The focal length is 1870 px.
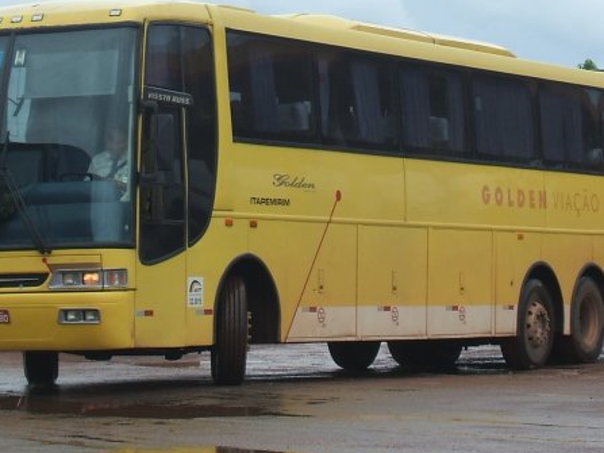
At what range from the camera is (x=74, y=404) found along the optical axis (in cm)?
1562

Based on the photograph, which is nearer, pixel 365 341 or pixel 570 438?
pixel 570 438

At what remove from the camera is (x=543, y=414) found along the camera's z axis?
47.8ft

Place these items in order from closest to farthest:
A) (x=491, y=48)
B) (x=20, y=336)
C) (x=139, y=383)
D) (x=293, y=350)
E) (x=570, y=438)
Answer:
(x=570, y=438) → (x=20, y=336) → (x=139, y=383) → (x=491, y=48) → (x=293, y=350)

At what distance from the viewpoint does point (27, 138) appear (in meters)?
16.3

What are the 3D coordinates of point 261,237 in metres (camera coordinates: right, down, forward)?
(-0.39, 0.10, 17.83)

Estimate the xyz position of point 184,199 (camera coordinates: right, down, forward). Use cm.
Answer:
(-106, -24, 1680)

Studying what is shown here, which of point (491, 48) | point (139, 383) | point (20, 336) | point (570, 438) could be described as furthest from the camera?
point (491, 48)

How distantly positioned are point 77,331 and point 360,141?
468 cm

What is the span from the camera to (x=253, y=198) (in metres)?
17.7

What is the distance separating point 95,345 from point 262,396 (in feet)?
5.13

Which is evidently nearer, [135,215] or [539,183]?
[135,215]

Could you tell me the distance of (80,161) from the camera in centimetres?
1611

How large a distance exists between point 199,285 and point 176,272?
1.20 ft

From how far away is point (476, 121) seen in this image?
21.5 meters

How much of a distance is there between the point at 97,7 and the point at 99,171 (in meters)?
1.58

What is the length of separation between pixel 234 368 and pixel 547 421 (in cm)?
432

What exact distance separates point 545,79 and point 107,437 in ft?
38.5

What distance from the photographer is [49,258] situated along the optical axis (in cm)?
1600

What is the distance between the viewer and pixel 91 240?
15975 mm

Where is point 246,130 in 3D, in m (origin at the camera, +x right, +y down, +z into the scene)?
(-0.52, -0.91, 17.66)

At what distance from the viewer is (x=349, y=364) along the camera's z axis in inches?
880

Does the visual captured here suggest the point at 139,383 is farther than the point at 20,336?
Yes
